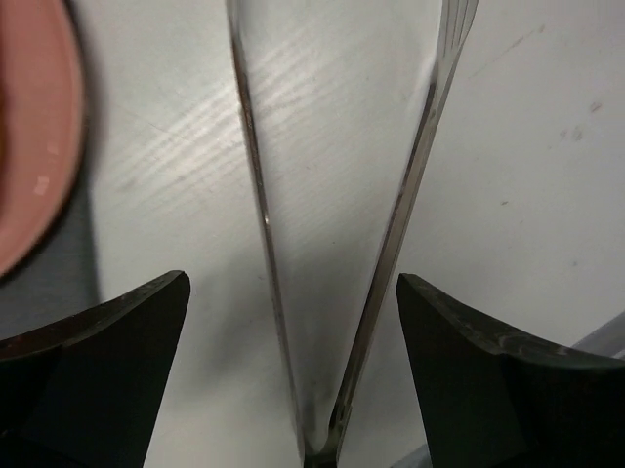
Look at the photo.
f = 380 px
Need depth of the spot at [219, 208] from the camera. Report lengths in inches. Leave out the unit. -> 7.4
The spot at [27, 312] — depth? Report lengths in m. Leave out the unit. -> 0.186
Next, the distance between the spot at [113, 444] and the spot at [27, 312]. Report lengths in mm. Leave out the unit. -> 127
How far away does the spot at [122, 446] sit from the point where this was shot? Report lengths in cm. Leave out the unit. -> 10.1
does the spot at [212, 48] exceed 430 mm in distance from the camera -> no
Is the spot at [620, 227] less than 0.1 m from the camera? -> no
